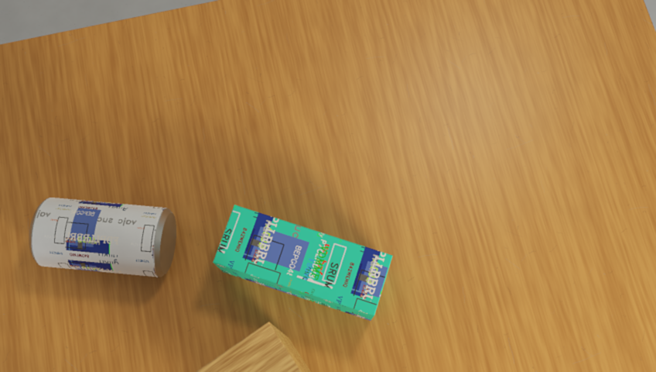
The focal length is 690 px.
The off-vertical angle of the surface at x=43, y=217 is 76 deg.
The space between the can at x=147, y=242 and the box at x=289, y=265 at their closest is 51 millimeters.
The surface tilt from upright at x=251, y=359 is 90 deg.
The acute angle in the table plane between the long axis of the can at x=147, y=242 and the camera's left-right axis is 5 deg.
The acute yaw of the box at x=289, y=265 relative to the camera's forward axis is 71 deg.
